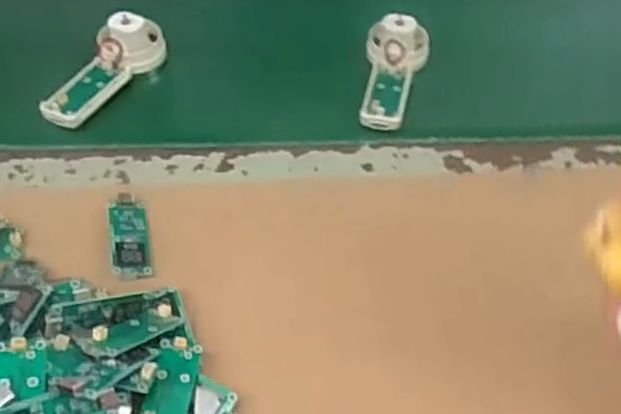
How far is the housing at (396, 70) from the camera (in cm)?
46.1
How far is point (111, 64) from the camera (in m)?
0.436
